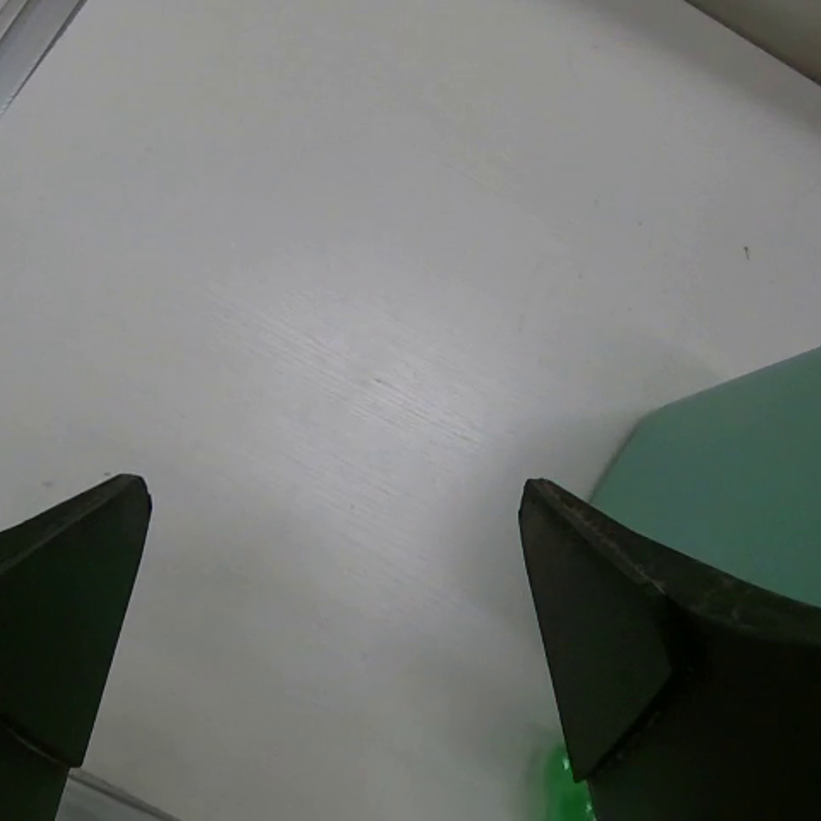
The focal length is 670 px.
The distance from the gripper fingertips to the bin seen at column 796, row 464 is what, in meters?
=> 0.221
